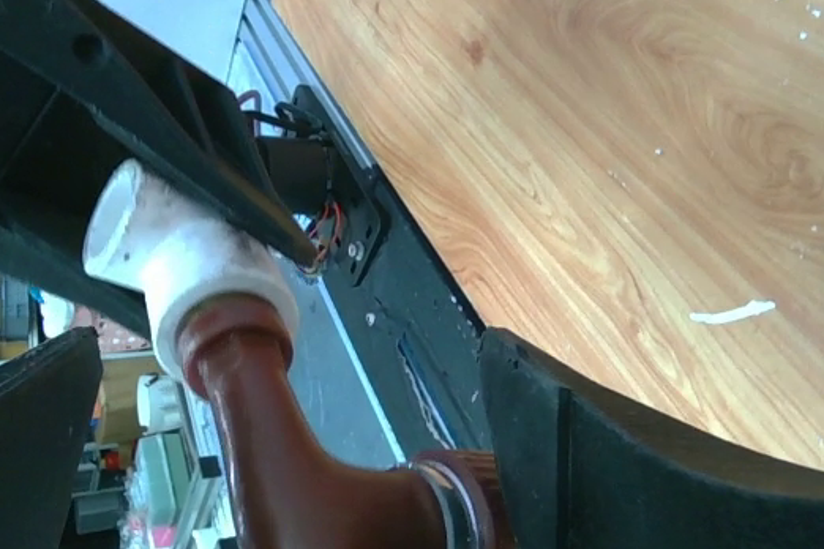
If objects are stored in an array ordered by image column, with index 0 at the left, which gets index 0: the brown tap at <370, 543> or the white fitting at <166, 248>?
the white fitting

If the white fitting at <166, 248> and the brown tap at <370, 543> swapped places, on which side of the white fitting at <166, 248> would the brown tap at <370, 543> then be in the image, left or right?
left

Reading the image line by line, starting at the top like a page of text, which of the white fitting at <166, 248> or the brown tap at <370, 543> comes later?
the brown tap

If paint floods the photo upward from the bottom, does the white fitting at <166, 248> stay clear of it longer than the brown tap at <370, 543>?
yes

